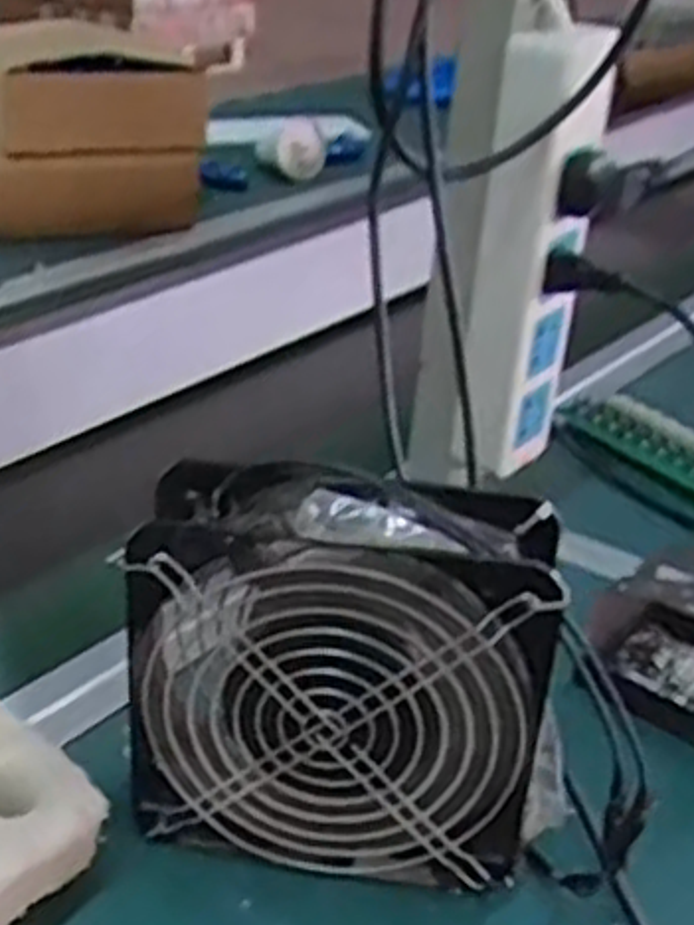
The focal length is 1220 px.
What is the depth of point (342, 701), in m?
0.435
